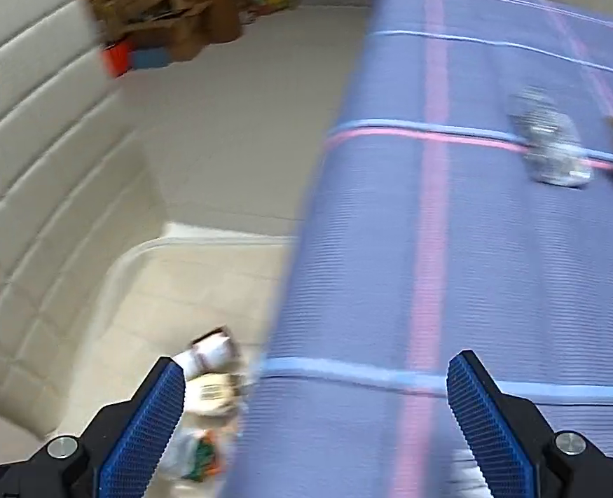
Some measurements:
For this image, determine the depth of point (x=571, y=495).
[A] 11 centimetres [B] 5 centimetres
B
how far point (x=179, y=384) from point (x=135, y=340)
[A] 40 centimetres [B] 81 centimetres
A
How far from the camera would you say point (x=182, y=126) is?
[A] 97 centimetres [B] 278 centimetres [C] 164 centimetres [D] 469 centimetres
C
